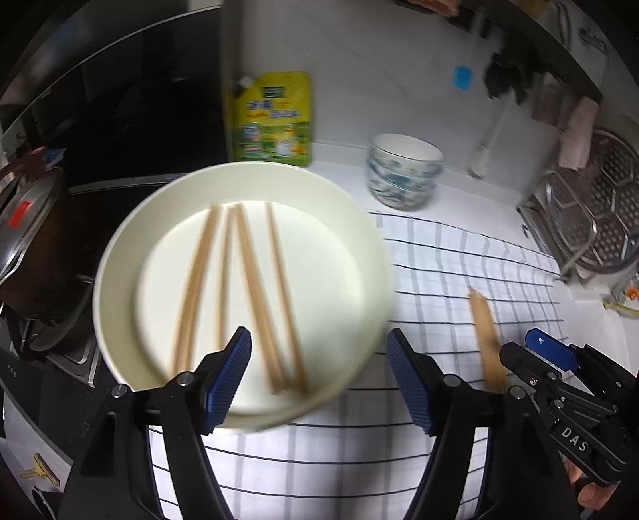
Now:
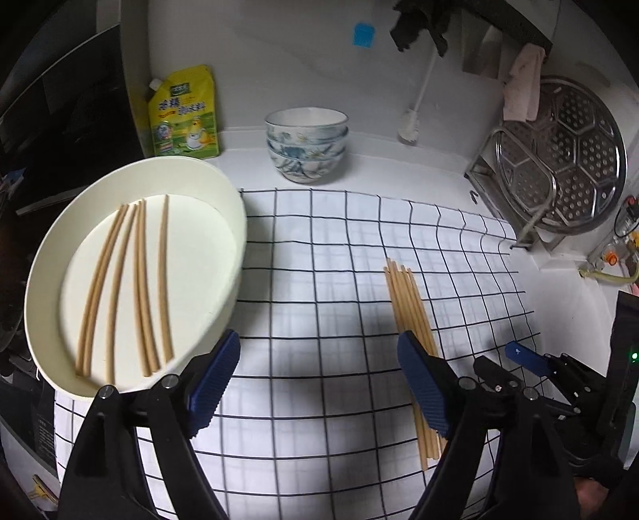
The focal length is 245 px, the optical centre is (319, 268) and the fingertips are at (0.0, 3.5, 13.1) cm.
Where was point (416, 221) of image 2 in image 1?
[489, 253]
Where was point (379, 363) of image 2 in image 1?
[466, 375]
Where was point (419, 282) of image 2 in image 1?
[492, 308]
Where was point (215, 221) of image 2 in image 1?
[328, 237]
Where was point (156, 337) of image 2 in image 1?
[282, 349]
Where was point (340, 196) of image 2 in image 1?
[433, 226]
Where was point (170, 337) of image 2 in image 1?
[299, 351]
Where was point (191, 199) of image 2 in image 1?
[296, 210]
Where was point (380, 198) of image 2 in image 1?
[464, 231]
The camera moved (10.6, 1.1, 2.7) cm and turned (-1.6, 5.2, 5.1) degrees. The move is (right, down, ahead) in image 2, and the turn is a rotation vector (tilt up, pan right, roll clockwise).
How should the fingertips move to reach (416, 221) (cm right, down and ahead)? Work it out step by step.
Match in image 1: (489, 253)
Lens distortion: too large to triangulate
Depth by eye ≈ 32.9 cm
Right of the camera ≈ 14.0 cm
Down from the camera ≈ -6.8 cm
From the fingertips = (right, down, depth) - fingertips = (14.0, -6.8, 32.9) - (0.0, 3.5, 13.1) = (14.0, -10.3, 19.8) cm
Between the fingers? no
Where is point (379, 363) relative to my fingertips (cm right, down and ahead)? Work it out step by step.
Match in image 1: (466, 375)
Lens distortion: too large to triangulate
Depth by eye ≈ 22.9 cm
Right of the camera ≈ 6.0 cm
Down from the camera ≈ 9.6 cm
From the fingertips = (right, down, depth) - fingertips = (6.0, 9.6, 22.9) - (0.0, 3.5, 13.1) = (6.0, 6.1, 9.8) cm
Between the fingers? no
